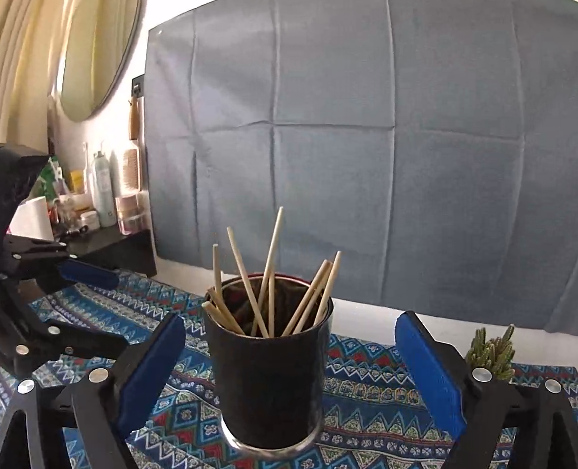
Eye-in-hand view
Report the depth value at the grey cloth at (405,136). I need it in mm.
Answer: approximately 396mm
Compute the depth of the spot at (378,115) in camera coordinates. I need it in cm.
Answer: approximately 40cm
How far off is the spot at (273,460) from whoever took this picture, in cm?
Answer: approximately 22cm
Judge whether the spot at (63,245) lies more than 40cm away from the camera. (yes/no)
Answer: no
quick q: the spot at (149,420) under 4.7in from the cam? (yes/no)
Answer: no
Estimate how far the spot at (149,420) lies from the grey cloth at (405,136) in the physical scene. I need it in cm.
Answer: approximately 52cm
